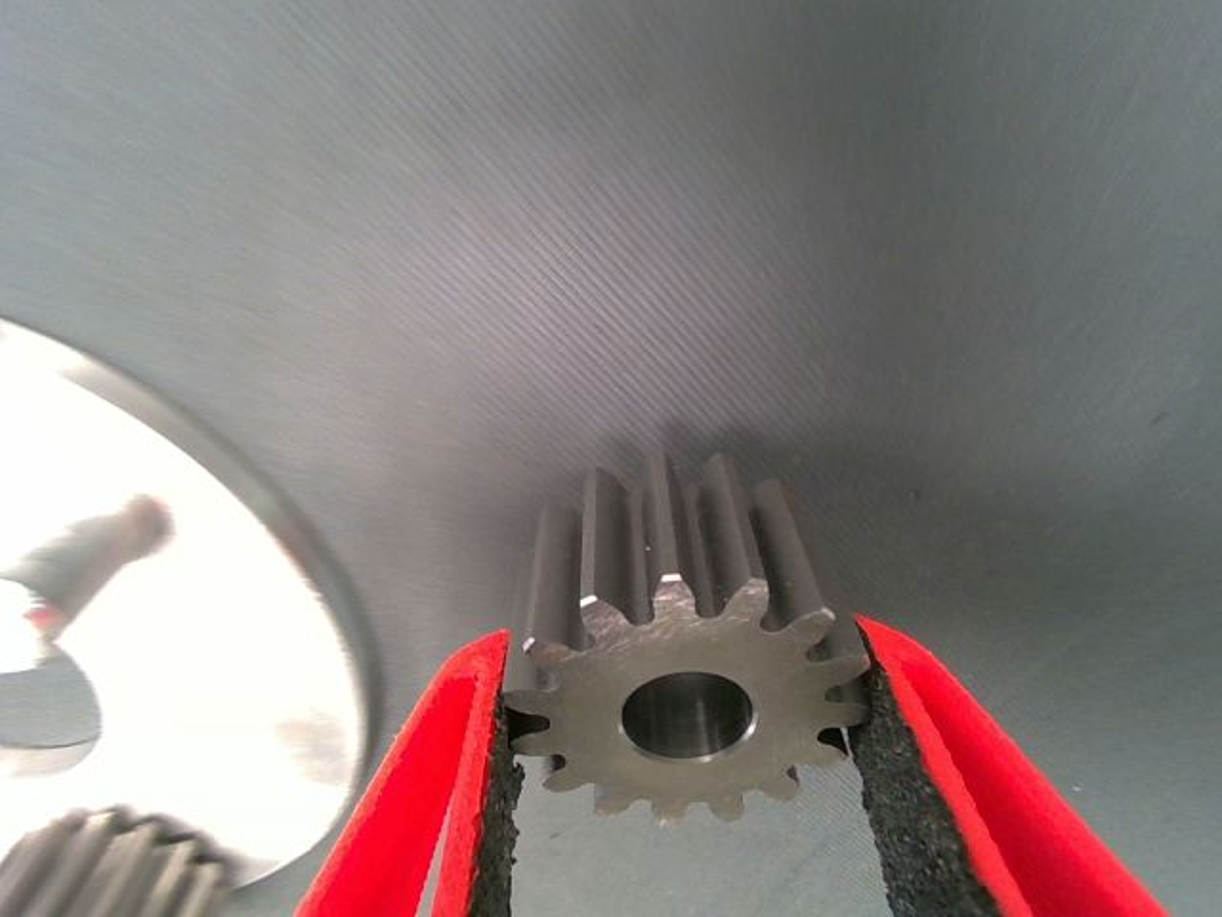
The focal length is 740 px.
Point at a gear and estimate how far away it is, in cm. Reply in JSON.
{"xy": [646, 721], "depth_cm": 9.0}
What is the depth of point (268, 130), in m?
0.09
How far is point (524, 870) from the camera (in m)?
0.16
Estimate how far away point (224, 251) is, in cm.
9.4
